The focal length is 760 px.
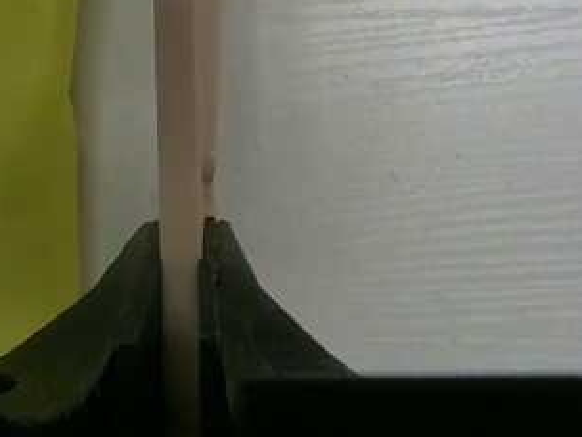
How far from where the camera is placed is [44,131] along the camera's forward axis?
0.233 metres

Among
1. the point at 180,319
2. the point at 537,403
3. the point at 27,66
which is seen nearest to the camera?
the point at 537,403

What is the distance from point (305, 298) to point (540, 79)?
102mm

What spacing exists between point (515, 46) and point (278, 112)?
0.258 feet

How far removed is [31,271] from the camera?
9.34 inches

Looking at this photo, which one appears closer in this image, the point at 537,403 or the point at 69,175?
the point at 537,403

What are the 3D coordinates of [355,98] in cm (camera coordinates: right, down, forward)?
(2.1, -3.9, 25.0)

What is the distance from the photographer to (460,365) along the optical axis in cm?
24.5

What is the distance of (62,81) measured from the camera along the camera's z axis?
0.230 meters

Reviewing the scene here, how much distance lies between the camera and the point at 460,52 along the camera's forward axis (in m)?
0.247

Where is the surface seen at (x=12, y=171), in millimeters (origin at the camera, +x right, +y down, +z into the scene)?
(-89, -15, 234)

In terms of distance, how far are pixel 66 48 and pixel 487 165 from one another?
5.42 inches

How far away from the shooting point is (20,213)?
23.5 centimetres

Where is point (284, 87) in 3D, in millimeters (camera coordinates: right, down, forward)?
(-2, -44, 252)

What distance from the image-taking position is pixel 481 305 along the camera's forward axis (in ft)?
0.804

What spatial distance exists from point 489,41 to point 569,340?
0.096m

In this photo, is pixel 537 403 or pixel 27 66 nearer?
pixel 537 403

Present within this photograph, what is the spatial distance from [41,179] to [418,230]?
12.1cm

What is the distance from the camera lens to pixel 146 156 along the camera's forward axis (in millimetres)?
256

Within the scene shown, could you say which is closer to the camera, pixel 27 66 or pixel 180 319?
pixel 180 319

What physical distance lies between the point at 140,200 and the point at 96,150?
2.4cm

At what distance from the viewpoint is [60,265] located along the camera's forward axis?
23.9cm

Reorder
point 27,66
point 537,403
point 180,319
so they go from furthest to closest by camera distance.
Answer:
point 27,66 → point 180,319 → point 537,403
